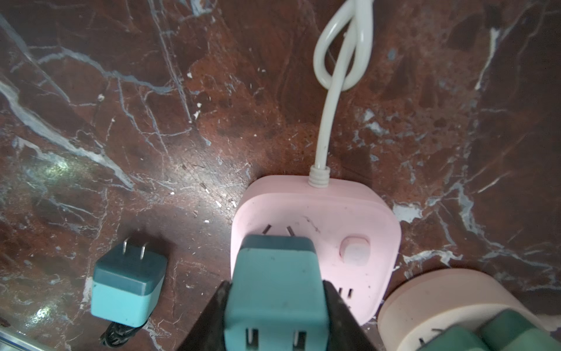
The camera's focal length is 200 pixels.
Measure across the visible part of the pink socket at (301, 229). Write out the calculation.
Real span ≈ 9.7 cm
Edge pixels: (238, 206), (394, 264)
Apparent span = √((394 − 238)² + (264 − 206)²) = 166 px
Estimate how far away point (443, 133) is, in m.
0.119
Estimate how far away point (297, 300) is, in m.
0.077
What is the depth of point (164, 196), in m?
0.143
